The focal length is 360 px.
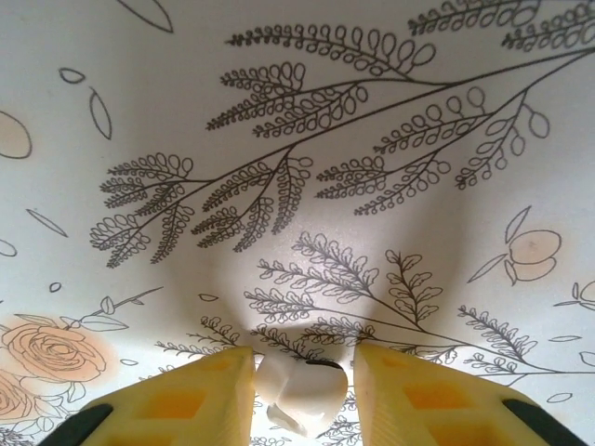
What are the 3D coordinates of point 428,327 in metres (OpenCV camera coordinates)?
(0.030, 0.025, 0.085)

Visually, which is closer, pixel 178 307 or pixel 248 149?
pixel 248 149

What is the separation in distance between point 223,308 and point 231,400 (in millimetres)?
24

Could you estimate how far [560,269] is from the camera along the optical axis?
73mm

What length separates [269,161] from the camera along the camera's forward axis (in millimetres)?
63

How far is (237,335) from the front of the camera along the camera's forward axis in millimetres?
90

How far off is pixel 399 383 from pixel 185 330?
5.2 cm

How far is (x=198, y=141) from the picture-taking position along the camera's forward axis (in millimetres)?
61

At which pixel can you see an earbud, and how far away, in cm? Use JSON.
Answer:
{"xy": [302, 391], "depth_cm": 8.3}

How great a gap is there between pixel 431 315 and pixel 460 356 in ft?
0.06

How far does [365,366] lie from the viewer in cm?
7.7

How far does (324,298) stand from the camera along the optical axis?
81mm

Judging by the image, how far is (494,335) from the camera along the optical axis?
0.09 m

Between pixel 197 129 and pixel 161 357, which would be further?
pixel 161 357

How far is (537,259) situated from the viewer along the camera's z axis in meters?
0.07

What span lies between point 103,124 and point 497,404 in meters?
0.08

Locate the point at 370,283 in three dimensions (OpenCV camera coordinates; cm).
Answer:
(1.5, 1.3, 7.8)
